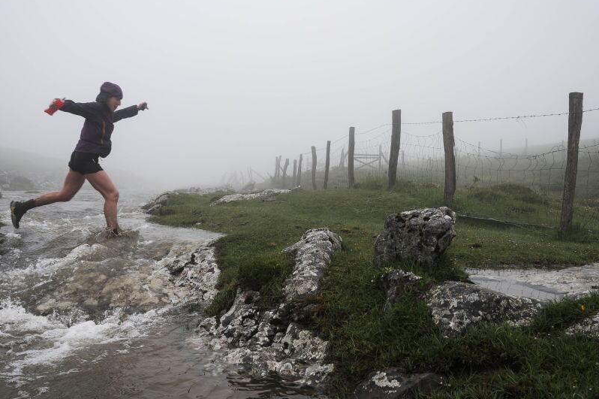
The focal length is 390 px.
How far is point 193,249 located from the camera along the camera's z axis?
9495mm

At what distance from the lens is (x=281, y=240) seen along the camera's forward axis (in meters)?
9.74

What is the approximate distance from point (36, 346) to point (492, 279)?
292 inches

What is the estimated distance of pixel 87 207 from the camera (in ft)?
66.7

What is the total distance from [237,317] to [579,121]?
11.7 meters

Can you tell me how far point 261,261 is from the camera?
6.83 m

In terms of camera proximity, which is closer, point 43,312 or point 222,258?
point 43,312

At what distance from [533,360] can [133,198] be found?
107 ft

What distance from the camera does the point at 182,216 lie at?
618 inches

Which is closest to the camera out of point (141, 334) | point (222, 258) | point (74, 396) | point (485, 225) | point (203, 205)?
point (74, 396)

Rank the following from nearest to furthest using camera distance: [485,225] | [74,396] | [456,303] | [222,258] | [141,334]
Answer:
1. [74,396]
2. [456,303]
3. [141,334]
4. [222,258]
5. [485,225]

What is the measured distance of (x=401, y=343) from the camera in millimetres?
4581

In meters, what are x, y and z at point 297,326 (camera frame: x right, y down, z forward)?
(-0.03, 1.81, 5.62)

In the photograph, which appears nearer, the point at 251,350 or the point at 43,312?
the point at 251,350

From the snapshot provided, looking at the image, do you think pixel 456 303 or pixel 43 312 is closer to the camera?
pixel 456 303

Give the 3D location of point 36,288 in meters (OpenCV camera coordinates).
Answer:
(-4.84, 1.63, 7.04)

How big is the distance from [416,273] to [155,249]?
6.83 m

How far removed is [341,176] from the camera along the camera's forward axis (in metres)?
35.6

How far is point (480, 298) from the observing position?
15.7ft

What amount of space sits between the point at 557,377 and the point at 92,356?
17.2ft

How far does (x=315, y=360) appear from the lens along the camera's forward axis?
4994 mm

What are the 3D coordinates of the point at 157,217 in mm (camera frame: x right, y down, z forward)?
(-5989, 753, 16136)

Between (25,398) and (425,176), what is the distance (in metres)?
28.7
